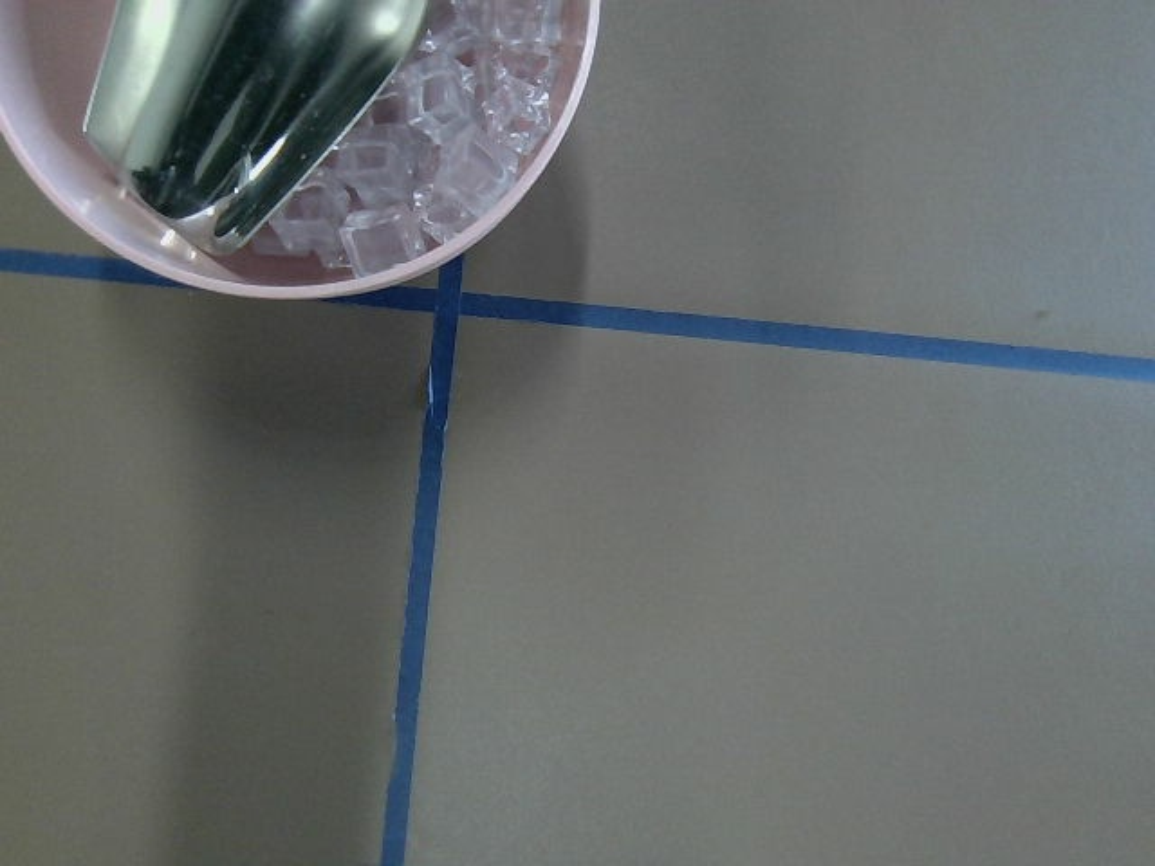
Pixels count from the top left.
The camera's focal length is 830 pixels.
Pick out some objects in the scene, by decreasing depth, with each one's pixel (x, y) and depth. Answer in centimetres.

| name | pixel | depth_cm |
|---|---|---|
| clear plastic ice cube | [535, 65] | 31.2 |
| clear plastic ice cube | [443, 217] | 31.1 |
| clear plastic ice cube | [517, 112] | 30.9 |
| clear plastic ice cube | [457, 31] | 30.8 |
| clear plastic ice cube | [473, 168] | 30.7 |
| clear plastic ice cube | [437, 89] | 30.6 |
| clear plastic ice cube | [374, 242] | 30.2 |
| clear plastic ice cube | [378, 163] | 30.2 |
| clear plastic ice cube | [388, 107] | 30.0 |
| clear plastic ice cube | [309, 221] | 29.7 |
| pink bowl | [51, 51] | 28.9 |
| metal scoop | [212, 112] | 28.5 |

